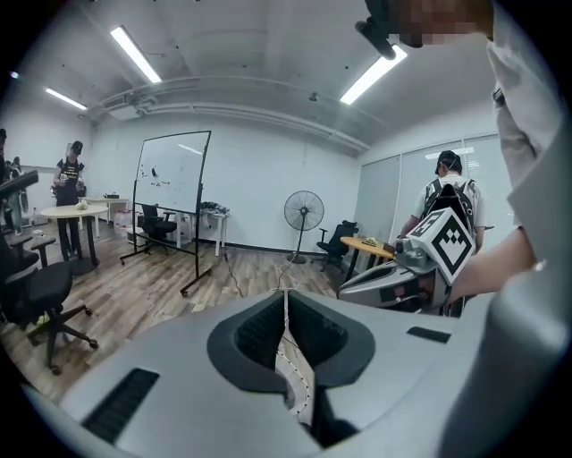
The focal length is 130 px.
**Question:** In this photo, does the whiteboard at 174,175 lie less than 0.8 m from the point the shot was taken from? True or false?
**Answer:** False.

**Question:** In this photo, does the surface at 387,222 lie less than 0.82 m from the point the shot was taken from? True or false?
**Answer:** False.

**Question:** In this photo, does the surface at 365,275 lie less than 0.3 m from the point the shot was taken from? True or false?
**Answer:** True.

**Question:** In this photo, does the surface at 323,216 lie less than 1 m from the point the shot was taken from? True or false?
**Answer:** False.

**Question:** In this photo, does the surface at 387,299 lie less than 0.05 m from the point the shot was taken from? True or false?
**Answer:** False.

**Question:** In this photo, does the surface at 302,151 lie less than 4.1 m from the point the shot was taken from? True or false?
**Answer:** True.

